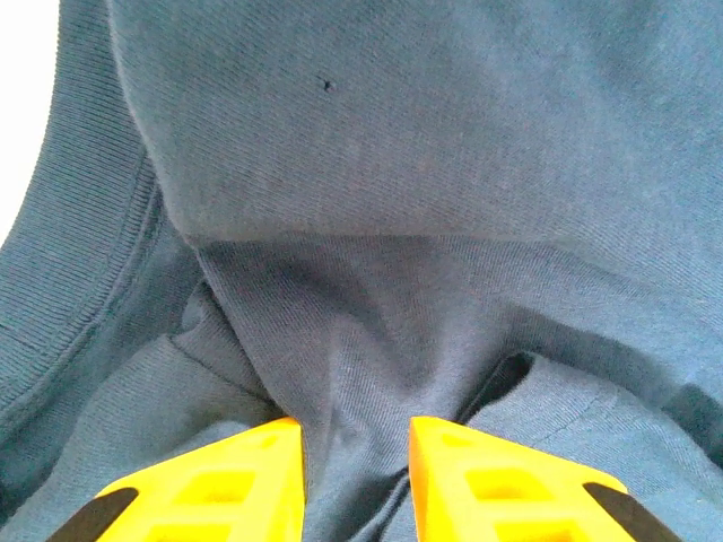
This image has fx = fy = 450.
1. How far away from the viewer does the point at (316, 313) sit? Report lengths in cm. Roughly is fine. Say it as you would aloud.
ten centimetres
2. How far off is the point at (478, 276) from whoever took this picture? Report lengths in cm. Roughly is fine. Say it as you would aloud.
eleven centimetres
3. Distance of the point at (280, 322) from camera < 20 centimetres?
yes
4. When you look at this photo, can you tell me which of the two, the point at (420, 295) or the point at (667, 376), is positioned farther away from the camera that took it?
the point at (667, 376)
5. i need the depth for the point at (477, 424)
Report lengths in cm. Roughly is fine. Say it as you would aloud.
eleven centimetres
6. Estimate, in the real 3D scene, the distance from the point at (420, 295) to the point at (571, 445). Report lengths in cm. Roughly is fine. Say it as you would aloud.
six centimetres
